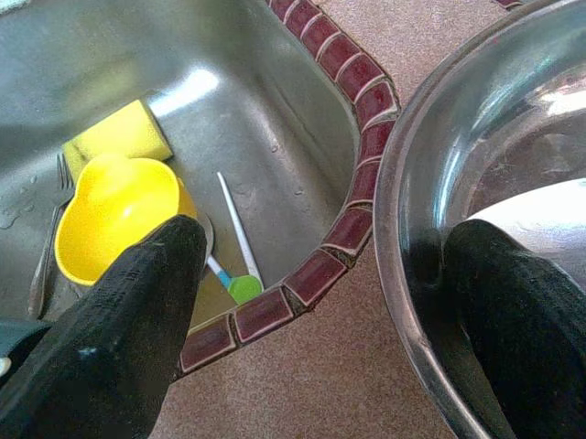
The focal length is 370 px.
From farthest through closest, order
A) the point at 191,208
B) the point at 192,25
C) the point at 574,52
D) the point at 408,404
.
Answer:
the point at 192,25 → the point at 191,208 → the point at 574,52 → the point at 408,404

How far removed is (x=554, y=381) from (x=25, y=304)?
0.388 meters

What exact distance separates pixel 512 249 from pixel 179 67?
35.8cm

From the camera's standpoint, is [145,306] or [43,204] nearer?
[145,306]

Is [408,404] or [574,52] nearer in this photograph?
[408,404]

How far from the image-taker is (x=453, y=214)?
0.372 feet

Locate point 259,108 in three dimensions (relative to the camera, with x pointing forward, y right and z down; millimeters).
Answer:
(342, -30, -98)

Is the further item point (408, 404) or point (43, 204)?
point (43, 204)

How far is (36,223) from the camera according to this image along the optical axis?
1.190ft

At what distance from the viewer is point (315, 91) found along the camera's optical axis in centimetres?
19.9

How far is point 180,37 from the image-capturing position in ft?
1.108

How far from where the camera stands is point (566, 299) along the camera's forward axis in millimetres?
64

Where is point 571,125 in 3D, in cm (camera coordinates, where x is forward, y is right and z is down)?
(12.3, 9.4, -3.0)

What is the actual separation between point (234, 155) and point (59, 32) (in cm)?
17.2

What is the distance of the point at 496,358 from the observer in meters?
0.076

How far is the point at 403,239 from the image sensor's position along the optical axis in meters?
0.098

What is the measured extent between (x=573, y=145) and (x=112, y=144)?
35.8 centimetres

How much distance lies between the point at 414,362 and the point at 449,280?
0.026 metres

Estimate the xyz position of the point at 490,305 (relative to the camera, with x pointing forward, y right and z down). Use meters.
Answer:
(0.078, 0.042, 0.020)

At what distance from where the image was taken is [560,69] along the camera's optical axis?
11.9cm

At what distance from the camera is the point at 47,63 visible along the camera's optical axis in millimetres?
316

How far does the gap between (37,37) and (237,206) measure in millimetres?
211

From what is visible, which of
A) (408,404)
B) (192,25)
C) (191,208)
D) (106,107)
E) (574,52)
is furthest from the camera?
(106,107)
